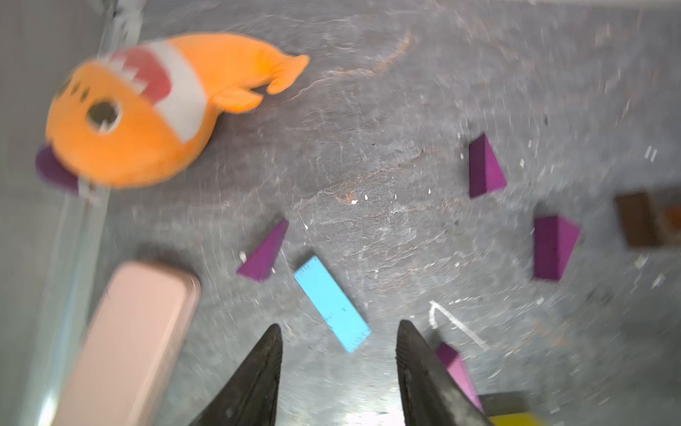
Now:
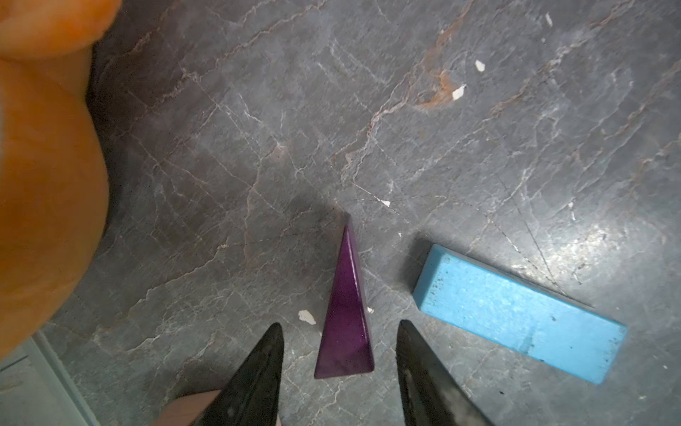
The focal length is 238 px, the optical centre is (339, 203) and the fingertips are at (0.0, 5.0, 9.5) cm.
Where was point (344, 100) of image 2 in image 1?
[311, 178]
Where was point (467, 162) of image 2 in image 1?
[345, 230]
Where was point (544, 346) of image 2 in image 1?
[335, 320]
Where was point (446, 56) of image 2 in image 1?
[356, 186]
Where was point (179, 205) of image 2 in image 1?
[221, 176]
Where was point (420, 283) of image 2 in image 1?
[300, 267]
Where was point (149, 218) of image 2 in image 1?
[203, 174]
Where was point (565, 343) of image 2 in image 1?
[343, 324]
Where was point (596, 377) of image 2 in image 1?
[350, 349]
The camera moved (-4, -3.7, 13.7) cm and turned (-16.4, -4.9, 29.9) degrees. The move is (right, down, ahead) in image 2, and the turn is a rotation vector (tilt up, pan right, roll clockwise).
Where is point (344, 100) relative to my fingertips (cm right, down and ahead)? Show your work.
In image 1: (311, 178)
Lens distortion: small
Corrected for the turn = (311, 178) rotated by (16.4, 4.9, -29.9) degrees = (302, 122)
Parallax in x = 302 − 344 = -42 px
Pixels from centre = 302 − 339 = -37 px
Depth = (focal length × move right − pixels from centre × move ahead) / parallax = (238 × (-4) − (-37) × 13.7) / (-42) = (-952 − (-506.9)) / (-42) = -445.1 / (-42) = 10.6 cm
Right of the camera ≈ 0.2 cm
Down from the camera ≈ -4.3 cm
Offset = (right, down, depth) − fingertips = (0.2, -4.3, 10.6) − (0.0, 5.0, 9.5) = (0.2, -9.3, 1.1) cm
Would closing now pinch that exact spot? no
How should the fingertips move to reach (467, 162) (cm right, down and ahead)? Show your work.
In image 1: (345, 230)
Lens distortion: small
Corrected for the turn = (345, 230) rotated by (16.4, 4.9, -29.9) degrees = (360, 152)
Parallax in x = 360 − 467 = -107 px
Pixels from centre = 360 − 339 = 21 px
Depth = (focal length × move right − pixels from centre × move ahead) / parallax = (238 × (-4) − 21 × 13.7) / (-107) = (-952 − 287.7) / (-107) = -1239.7 / (-107) = 11.6 cm
Right of the camera = (x − centre x) × depth / focal length = (467 − 339) × 11.6 / 238 = 6.2 cm
Down from the camera = (y − centre y) × depth / focal length = (162 − 203) × 11.6 / 238 = -2.0 cm
Offset = (right, down, depth) − fingertips = (6.2, -2.0, 11.6) − (0.0, 5.0, 9.5) = (6.2, -7.0, 2.1) cm
Would closing now pinch that exact spot? no
